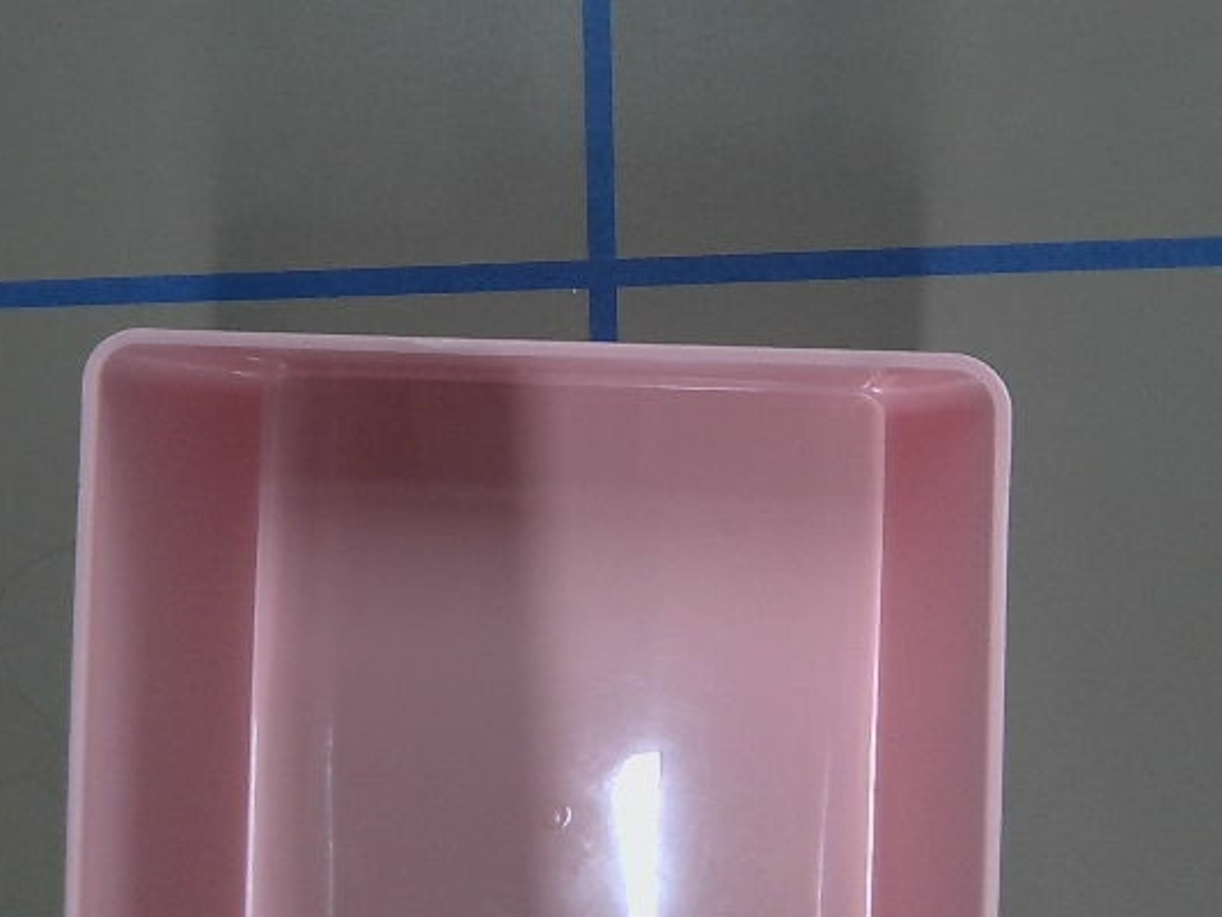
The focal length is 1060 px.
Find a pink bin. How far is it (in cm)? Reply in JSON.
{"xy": [464, 629], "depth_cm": 38.0}
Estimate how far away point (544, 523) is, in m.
0.379
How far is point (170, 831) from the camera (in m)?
0.336
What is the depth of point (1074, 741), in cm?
36.7
